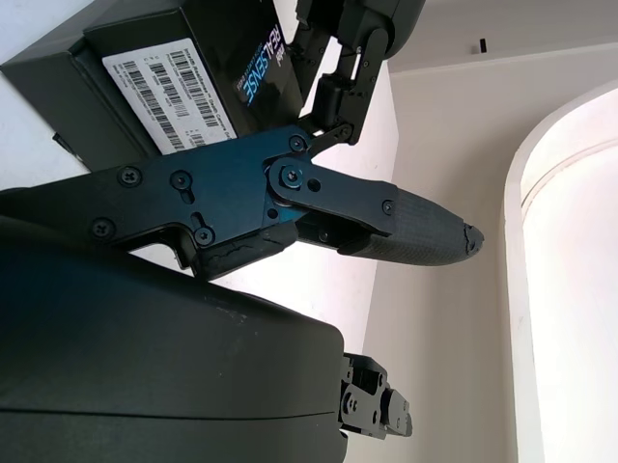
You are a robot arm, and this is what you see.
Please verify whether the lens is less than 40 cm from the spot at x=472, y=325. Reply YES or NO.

NO

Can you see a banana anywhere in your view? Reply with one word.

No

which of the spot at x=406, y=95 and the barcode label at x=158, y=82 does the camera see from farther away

spot at x=406, y=95

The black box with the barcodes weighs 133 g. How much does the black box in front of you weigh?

The black box weighs 133 g.

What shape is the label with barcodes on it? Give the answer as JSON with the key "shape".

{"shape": "rectangle"}

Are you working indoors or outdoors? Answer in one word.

Indoors

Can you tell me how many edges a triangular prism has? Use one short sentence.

A triangular prism has nine edges.

